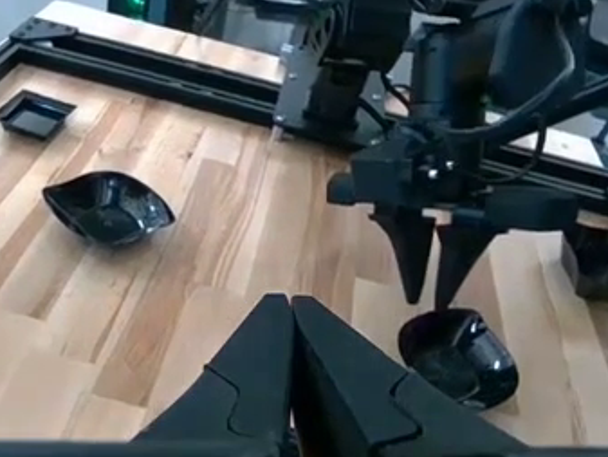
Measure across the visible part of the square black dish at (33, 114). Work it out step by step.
Actual span ≈ 6.0 cm
Edges: (3, 106), (62, 124)
Span in pixels = √((62 − 3)² + (124 − 106)²) = 62 px
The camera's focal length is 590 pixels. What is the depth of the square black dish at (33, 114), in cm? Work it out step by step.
Depth = focal length × actual span ÷ span in pixels = 590 × 6.0 ÷ 62 = 57.1 cm
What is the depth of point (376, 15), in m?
0.561
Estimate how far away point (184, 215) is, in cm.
53.2
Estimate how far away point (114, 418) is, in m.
0.375
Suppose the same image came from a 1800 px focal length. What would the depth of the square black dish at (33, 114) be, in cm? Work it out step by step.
Depth = focal length × actual span ÷ span in pixels = 1800 × 6.0 ÷ 62 = 174.2 cm
